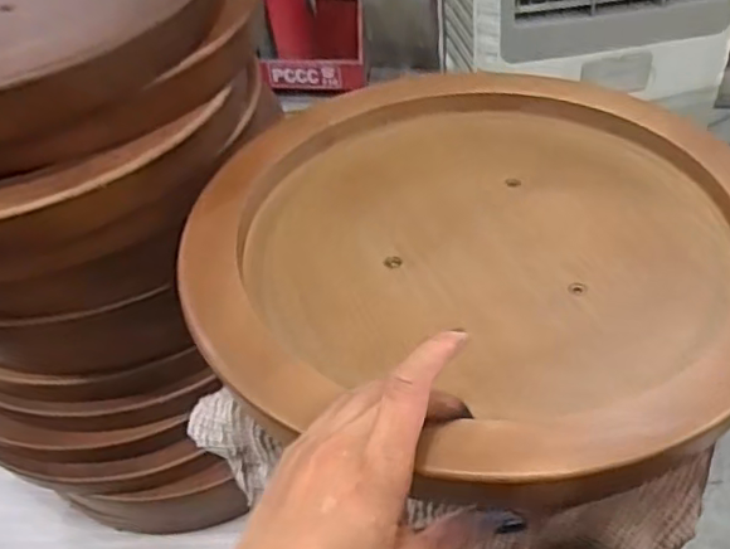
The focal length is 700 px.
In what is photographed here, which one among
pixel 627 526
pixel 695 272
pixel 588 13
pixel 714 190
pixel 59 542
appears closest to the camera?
pixel 627 526

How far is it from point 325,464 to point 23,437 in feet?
2.24

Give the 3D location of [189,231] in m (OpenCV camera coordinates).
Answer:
(-0.114, -0.026, 0.528)

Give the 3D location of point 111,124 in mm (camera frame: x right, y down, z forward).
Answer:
(-179, -105, 595)

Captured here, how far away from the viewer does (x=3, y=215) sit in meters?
0.56

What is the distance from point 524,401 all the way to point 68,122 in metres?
0.39

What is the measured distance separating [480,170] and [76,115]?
294mm

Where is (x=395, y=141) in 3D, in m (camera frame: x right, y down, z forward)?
(0.032, -0.108, 0.622)

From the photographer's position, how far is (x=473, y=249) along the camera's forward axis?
1.675 ft

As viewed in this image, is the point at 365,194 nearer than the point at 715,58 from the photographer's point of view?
Yes

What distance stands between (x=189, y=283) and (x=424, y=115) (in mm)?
271

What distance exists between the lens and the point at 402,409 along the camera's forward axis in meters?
0.31

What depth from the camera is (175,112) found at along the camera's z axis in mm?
626

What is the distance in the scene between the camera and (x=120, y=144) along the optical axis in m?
0.60

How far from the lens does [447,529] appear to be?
1.107ft

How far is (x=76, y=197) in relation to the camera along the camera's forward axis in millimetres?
578

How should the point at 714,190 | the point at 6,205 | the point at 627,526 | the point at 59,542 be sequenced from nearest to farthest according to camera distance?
the point at 627,526
the point at 714,190
the point at 6,205
the point at 59,542

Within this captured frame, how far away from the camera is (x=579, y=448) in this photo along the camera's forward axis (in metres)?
0.35

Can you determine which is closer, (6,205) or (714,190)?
(714,190)

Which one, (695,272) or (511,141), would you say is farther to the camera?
(511,141)

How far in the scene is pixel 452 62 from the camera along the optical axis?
2.16 m

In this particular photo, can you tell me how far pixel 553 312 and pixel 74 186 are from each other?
1.181 feet

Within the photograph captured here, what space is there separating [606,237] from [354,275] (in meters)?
0.18
